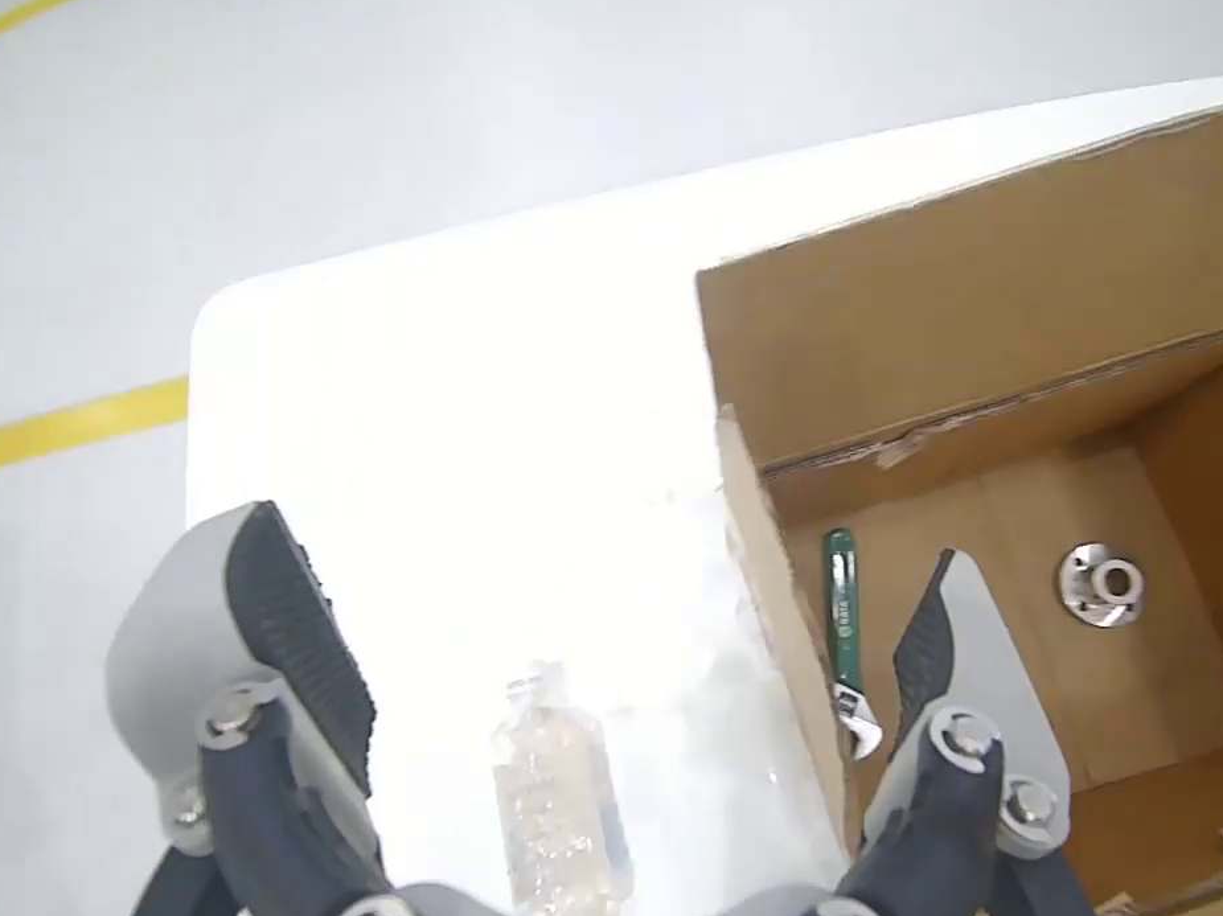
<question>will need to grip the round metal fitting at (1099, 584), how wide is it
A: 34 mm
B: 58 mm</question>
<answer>B</answer>
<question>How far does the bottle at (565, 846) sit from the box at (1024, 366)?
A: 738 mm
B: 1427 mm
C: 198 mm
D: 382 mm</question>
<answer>D</answer>
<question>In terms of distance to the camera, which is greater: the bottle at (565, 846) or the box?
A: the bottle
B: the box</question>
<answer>A</answer>
